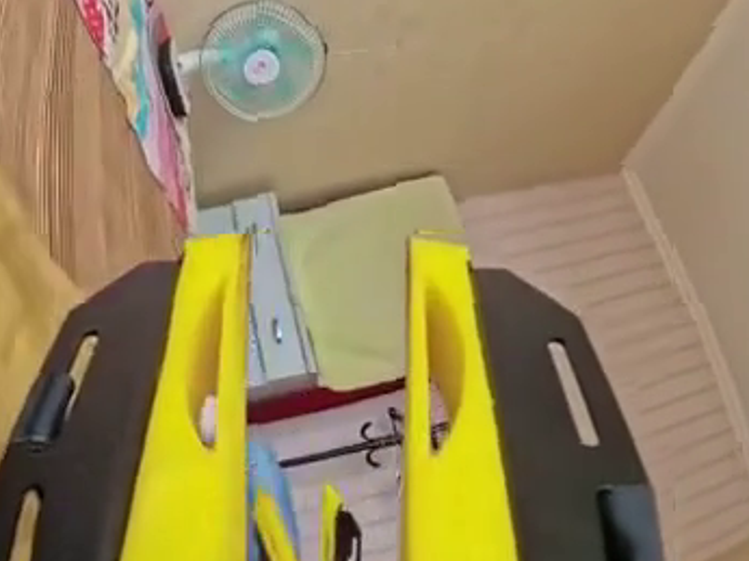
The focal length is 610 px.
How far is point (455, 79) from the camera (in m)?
2.530
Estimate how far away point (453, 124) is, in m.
2.803
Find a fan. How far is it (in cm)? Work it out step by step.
Location: (258, 57)
Opposite edges: (227, 11), (263, 120)
Size in the image = √((263 − 227)² + (120 − 11)²) = 115 px
Physical size ≈ 35.2 cm
Distance = focal length × physical size ÷ size in the image = 610 × 35.2 ÷ 115 = 186.7 cm
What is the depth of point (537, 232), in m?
3.439
